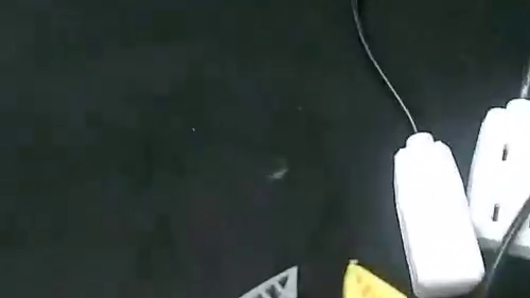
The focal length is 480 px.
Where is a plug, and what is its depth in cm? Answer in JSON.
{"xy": [441, 247], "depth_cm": 14.5}
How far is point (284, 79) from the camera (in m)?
0.195
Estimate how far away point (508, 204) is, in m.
0.155
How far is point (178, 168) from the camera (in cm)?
18.8
